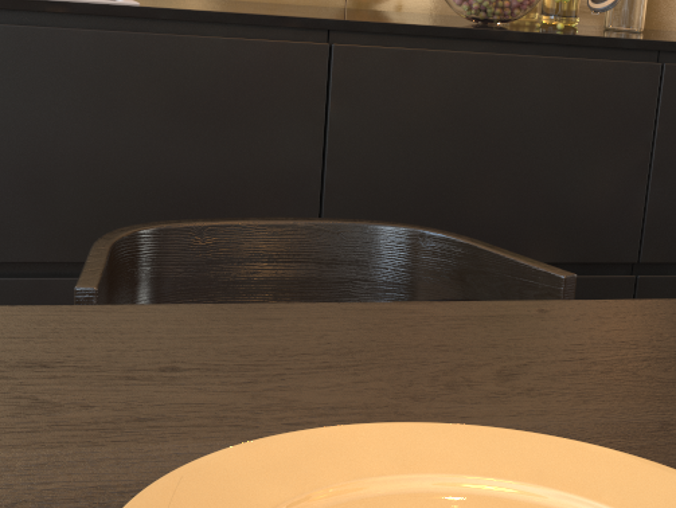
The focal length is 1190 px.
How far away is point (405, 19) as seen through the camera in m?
2.22

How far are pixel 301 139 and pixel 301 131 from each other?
0.01m

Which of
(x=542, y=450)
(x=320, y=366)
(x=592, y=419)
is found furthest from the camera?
(x=320, y=366)

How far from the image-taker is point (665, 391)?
86cm

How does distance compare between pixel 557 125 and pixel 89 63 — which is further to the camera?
pixel 557 125

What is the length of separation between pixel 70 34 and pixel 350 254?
0.71 meters

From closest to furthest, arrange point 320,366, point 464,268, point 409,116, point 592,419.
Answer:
1. point 592,419
2. point 320,366
3. point 464,268
4. point 409,116

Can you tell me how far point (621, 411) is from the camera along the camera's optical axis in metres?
0.82

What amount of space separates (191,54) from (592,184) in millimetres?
768

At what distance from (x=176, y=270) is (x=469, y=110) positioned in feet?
2.83

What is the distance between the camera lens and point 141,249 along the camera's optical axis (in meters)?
1.33

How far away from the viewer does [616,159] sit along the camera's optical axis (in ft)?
7.12

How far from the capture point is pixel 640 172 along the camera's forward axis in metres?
2.19

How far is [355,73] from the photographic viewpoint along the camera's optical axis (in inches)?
79.1

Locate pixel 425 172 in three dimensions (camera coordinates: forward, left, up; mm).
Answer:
(2085, -154, 143)

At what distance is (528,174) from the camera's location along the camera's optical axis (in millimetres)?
2135

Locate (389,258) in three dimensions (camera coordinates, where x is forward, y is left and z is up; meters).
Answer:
(1.44, -0.06, -0.01)

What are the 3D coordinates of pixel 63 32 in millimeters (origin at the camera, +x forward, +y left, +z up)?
(1880, 426, 345)

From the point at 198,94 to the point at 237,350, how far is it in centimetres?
112

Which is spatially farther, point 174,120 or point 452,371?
point 174,120

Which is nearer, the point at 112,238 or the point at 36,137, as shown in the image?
the point at 112,238

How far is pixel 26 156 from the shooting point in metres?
1.91

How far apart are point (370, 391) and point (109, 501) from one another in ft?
0.79
